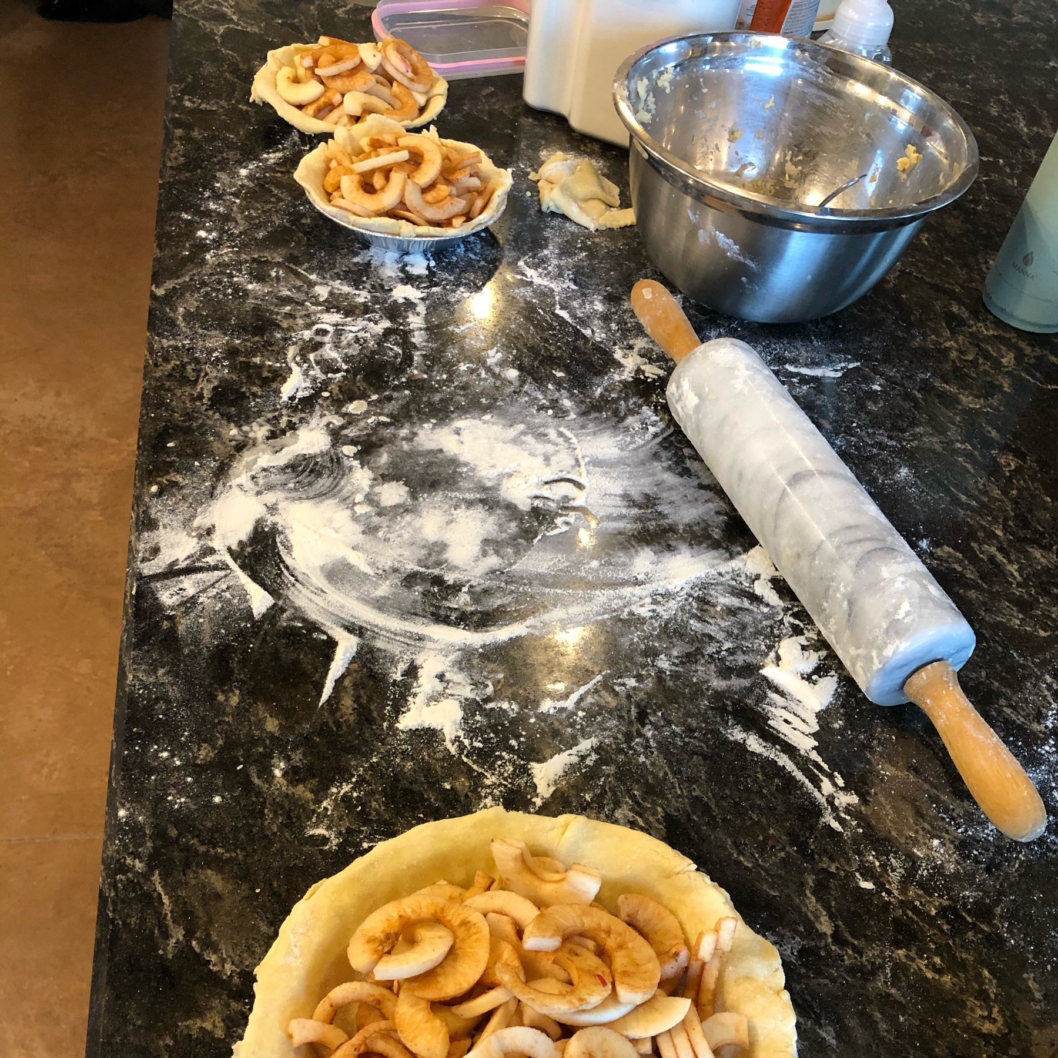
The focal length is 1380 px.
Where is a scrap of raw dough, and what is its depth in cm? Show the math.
Location: (580, 193)
Edge pixels: (539, 168), (633, 223)
Apparent size = sqrt((633 - 539)**2 + (223 - 168)**2) = 109 px
Real size ~ 8.4 cm
Depth = focal length * real size / apparent size = 1380 * 8.4 / 109 = 106.3 cm
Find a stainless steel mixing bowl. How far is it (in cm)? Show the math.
Location: (782, 166)
Edge pixels: (629, 147), (969, 185)
Apparent size = sqrt((969 - 629)**2 + (185 - 147)**2) = 342 px
Real size ~ 24.9 cm
Depth = focal length * real size / apparent size = 1380 * 24.9 / 342 = 100.5 cm
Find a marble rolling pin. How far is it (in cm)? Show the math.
Location: (835, 550)
Edge pixels: (640, 284), (1038, 834)
Apparent size = sqrt((1038 - 640)**2 + (834 - 284)**2) = 679 px
Real size ~ 39.4 cm
Depth = focal length * real size / apparent size = 1380 * 39.4 / 679 = 80.1 cm
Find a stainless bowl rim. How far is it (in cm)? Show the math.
Location: (766, 203)
Edge pixels: (613, 99), (966, 187)
Apparent size = sqrt((966 - 613)**2 + (187 - 99)**2) = 364 px
Real size ~ 23.8 cm
Depth = focal length * real size / apparent size = 1380 * 23.8 / 364 = 90.2 cm
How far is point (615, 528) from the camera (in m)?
0.866
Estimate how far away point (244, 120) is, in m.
1.127
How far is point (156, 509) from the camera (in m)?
0.838
